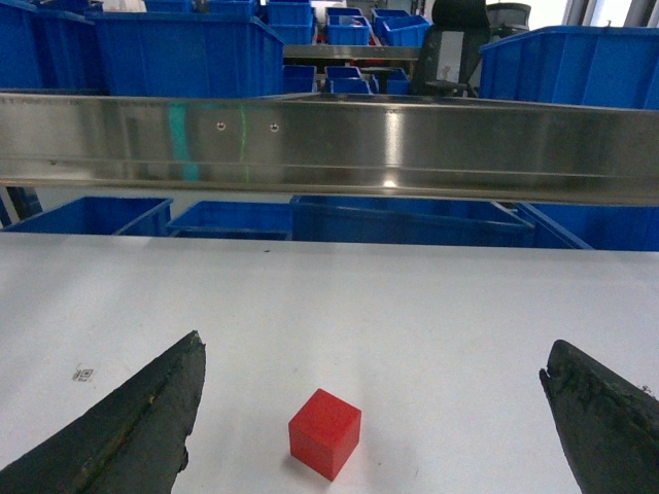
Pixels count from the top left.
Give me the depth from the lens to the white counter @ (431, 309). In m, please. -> 0.42 metres.
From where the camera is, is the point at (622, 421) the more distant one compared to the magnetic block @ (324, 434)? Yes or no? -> No.
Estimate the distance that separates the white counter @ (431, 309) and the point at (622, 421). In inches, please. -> 14 inches.
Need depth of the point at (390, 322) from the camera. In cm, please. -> 40 centimetres.
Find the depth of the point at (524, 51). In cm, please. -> 95 centimetres.
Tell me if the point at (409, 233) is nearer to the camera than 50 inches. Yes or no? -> Yes.
